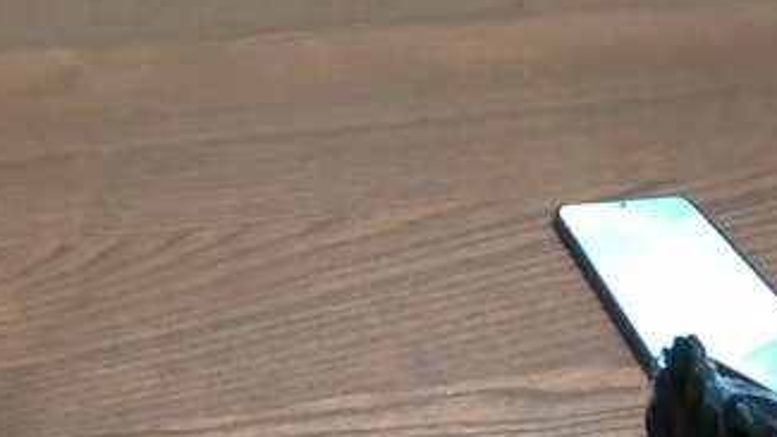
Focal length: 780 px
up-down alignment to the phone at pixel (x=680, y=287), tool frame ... 15.4 cm down
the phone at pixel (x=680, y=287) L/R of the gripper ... right
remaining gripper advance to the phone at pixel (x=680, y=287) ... 21.1 cm
